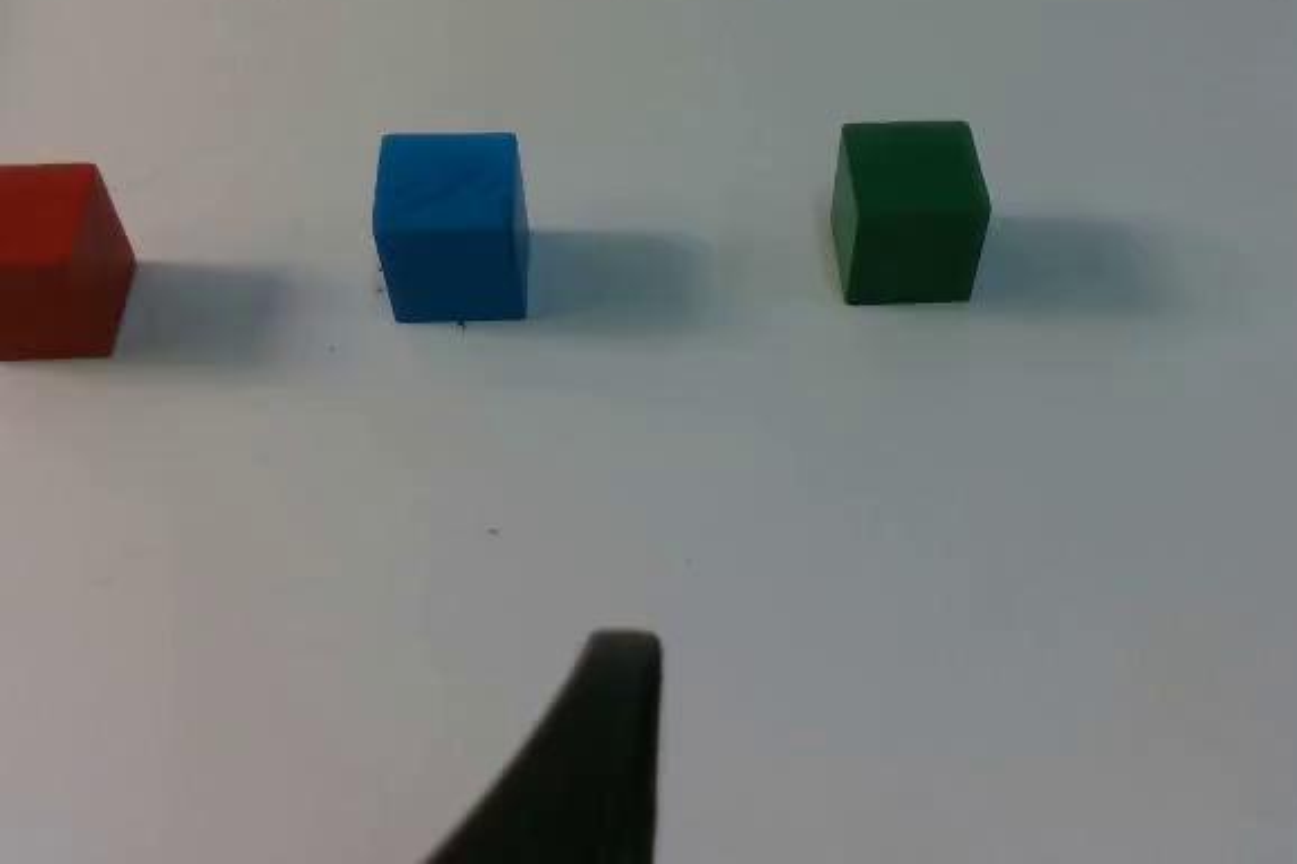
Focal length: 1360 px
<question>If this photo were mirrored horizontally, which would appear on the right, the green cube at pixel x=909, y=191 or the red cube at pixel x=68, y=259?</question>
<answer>the red cube</answer>
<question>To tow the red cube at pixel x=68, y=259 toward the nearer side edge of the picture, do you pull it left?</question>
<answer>yes</answer>
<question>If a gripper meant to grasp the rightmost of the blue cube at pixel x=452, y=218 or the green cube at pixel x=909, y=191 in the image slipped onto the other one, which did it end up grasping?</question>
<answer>the blue cube</answer>
